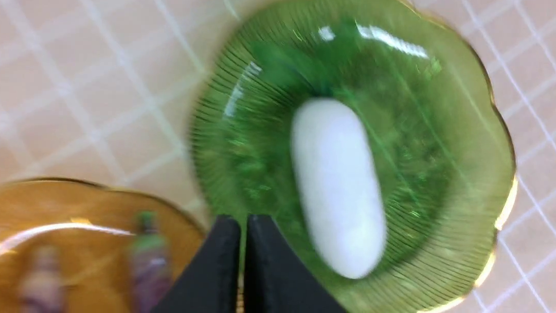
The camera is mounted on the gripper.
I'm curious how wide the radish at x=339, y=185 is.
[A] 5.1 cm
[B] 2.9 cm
[A] 5.1 cm
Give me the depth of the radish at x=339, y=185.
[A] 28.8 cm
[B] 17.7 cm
[A] 28.8 cm
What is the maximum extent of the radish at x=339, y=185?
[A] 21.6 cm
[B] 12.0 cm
[B] 12.0 cm
